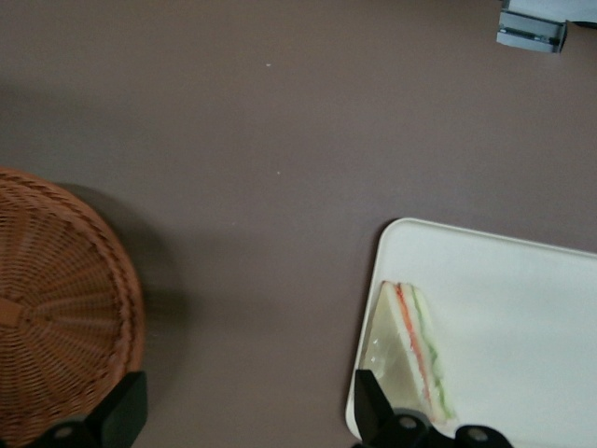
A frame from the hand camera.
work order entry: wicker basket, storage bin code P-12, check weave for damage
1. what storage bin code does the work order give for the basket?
P-12
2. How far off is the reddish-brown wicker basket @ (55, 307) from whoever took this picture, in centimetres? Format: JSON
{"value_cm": 37.2}
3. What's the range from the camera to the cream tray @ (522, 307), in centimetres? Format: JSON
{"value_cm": 43.9}
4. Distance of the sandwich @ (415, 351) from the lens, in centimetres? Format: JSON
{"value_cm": 37.3}
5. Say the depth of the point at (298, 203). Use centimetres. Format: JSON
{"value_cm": 41.0}
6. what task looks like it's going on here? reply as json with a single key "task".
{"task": "probably picking up the sandwich or moving it between the tray and the basket"}
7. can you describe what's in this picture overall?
it's a view down onto a plain brownish-grey surface, with a round woven basket on the left and a white tray holding a wedge-shaped sandwich at the lower right. black gripper parts poke in along the bottom edge, and a bit of a white and metallic object shows in the top right corner.
